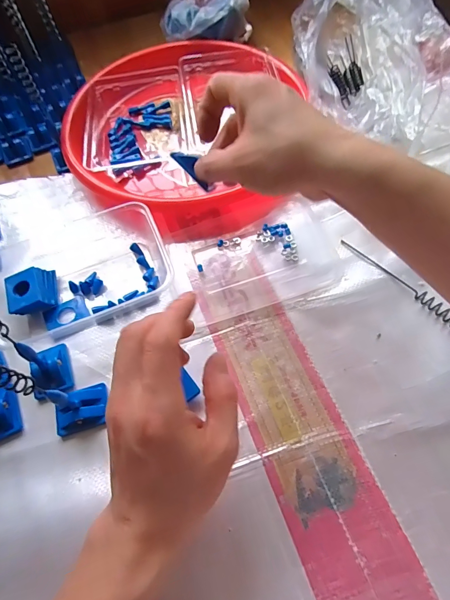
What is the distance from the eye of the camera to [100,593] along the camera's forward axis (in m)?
0.195

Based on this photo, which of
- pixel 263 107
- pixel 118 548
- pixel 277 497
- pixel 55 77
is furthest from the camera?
pixel 55 77

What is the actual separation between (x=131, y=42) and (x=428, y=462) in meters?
0.692

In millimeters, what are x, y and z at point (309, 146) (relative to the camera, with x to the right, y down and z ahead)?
(52, -94, 218)

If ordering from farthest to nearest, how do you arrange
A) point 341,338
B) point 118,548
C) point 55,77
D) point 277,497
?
point 55,77
point 341,338
point 277,497
point 118,548

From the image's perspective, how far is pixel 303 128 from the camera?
221mm

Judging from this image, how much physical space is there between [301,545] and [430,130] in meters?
0.458

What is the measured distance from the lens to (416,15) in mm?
379

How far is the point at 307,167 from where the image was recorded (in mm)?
226

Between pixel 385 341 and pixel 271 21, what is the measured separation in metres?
0.582

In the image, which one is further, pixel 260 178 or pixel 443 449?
pixel 443 449

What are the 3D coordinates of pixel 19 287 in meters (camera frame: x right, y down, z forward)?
(-0.201, -0.012, 0.349)

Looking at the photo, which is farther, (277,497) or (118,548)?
(277,497)

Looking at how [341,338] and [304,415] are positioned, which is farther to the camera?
[341,338]

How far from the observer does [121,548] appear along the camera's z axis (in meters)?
0.201

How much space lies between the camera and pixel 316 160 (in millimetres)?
221

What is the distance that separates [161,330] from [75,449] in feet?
0.554

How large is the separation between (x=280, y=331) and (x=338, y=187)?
0.146 metres

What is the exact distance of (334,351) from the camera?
12.63 inches

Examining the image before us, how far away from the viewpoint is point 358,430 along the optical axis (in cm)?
28.5

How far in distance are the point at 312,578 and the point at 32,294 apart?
12.93 inches

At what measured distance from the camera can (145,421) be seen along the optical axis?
0.620 feet

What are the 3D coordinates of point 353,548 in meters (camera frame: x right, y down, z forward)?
(0.089, 0.172, 0.248)
